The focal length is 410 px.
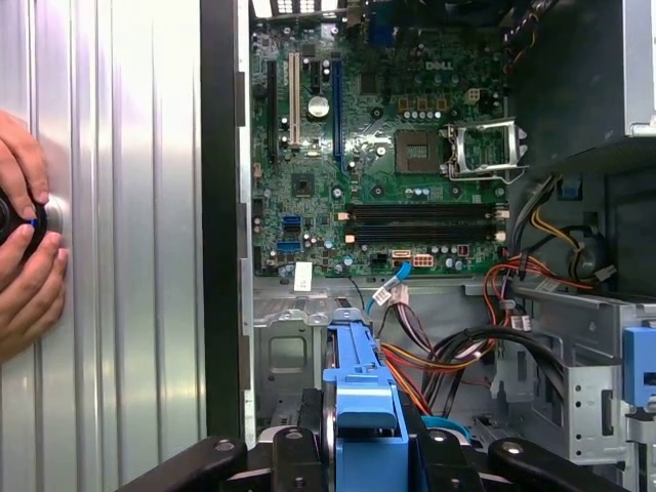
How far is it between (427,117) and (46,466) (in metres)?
0.502

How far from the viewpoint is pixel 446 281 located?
401 millimetres

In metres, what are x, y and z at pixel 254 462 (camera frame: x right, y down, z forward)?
(-0.019, 0.056, 0.106)

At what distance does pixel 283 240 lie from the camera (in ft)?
1.256

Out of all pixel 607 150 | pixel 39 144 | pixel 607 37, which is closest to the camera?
pixel 607 37

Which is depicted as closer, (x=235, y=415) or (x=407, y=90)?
(x=235, y=415)

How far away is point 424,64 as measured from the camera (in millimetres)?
389

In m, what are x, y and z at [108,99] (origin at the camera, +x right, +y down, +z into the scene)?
(-0.216, -0.149, 0.394)

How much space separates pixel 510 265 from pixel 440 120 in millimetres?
152

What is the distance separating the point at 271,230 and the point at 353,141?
0.115 metres

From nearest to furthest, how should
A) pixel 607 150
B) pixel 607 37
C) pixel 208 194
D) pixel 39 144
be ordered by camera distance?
1. pixel 208 194
2. pixel 607 37
3. pixel 607 150
4. pixel 39 144

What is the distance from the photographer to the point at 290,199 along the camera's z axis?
0.384 metres

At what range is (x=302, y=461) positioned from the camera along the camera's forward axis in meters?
0.096

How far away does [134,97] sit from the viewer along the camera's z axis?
0.395 m

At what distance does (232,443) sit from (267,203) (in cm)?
29.4

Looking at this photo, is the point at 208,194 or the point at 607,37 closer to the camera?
the point at 208,194

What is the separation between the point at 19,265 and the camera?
14.00 inches

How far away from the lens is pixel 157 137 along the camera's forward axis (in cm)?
39.6

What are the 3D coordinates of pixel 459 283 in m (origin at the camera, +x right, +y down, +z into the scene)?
(0.130, 0.032, 0.401)

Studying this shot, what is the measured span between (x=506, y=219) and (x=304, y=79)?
0.239 meters

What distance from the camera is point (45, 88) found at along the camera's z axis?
0.392 meters

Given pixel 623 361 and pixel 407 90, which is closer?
pixel 623 361

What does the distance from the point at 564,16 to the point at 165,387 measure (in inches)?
18.64
